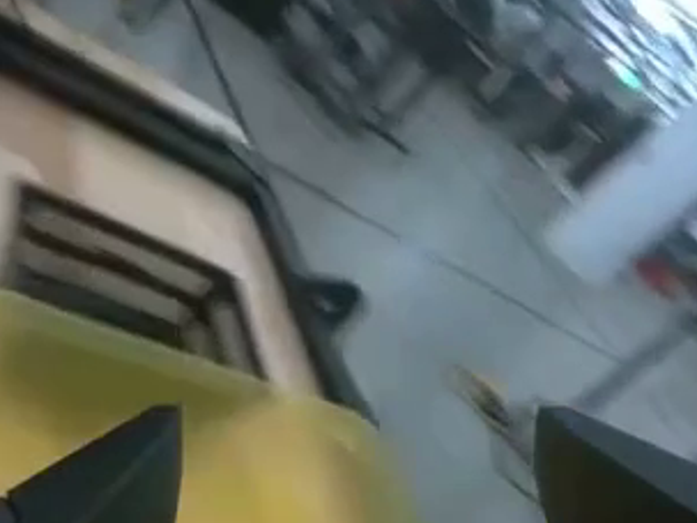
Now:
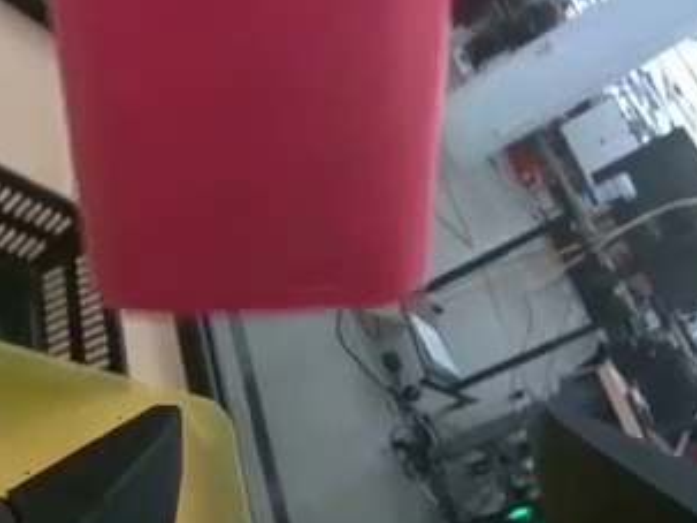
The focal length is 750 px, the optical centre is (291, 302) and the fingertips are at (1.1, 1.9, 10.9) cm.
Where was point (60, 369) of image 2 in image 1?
[209, 370]
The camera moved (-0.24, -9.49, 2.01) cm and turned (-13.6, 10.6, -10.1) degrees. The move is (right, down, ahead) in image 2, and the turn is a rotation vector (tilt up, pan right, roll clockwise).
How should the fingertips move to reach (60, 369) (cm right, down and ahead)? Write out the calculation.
Same point in image 1: (209, 370)
Lens distortion: small
With the camera's turn undone = (209, 370) rotated by (13.6, -10.6, 10.1) degrees = (67, 161)
Disparity in y = 161 − 369 = -208 px
Pixels from centre = 161 − 302 = -141 px
Depth = (focal length × move down − pixels from centre × move ahead) / disparity = (750 × (-9.49) − (-141) × 2.01) / (-208) = (-7117.5 − (-283.41)) / (-208) = -6834.09 / (-208) = 32.9 cm
Right of the camera = (x − centre x) × depth / focal length = (60 − 291) × 32.9 / 750 = -10.1 cm
Down from the camera = (y − centre y) × depth / focal length = (369 − 302) × 32.9 / 750 = 2.9 cm
From the fingertips = (right, down, depth) − fingertips = (-10.1, 2.9, 32.9) − (1.1, 1.9, 10.9) = (-11.2, 1.0, 22.0) cm
Between the fingers? no
